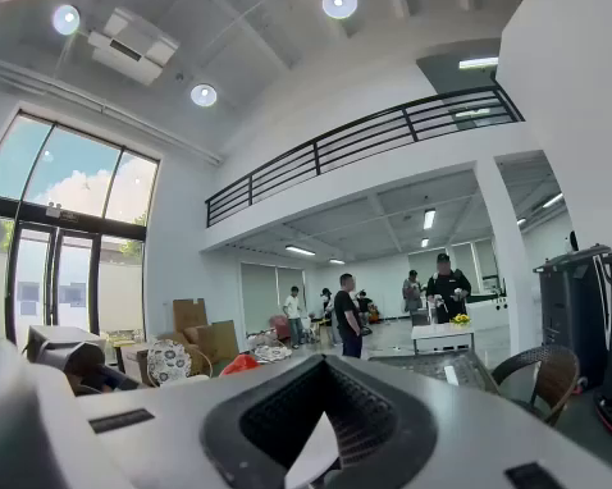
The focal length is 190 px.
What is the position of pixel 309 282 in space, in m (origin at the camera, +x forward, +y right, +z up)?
(6.499, 0.100, -1.290)

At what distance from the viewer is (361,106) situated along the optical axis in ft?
8.869

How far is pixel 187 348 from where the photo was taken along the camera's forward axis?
250.2 centimetres

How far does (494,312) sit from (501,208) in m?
2.980

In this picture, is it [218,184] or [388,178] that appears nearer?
[388,178]

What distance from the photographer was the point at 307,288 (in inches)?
251.30

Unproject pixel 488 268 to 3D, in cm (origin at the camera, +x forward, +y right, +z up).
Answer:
(449.4, 567.9, -64.7)

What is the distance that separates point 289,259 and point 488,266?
6527mm

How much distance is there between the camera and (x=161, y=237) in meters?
3.461

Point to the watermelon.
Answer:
(240, 364)

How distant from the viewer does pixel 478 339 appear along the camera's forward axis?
264.0 centimetres

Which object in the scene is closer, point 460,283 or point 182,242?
point 460,283

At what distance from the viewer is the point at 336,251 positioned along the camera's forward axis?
5.607 metres

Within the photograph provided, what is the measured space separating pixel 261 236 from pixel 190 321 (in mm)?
2246

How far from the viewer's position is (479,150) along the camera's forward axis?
1581mm

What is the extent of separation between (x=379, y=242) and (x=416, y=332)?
361.5cm

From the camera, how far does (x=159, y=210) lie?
350.7cm

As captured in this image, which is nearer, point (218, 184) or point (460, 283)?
point (460, 283)
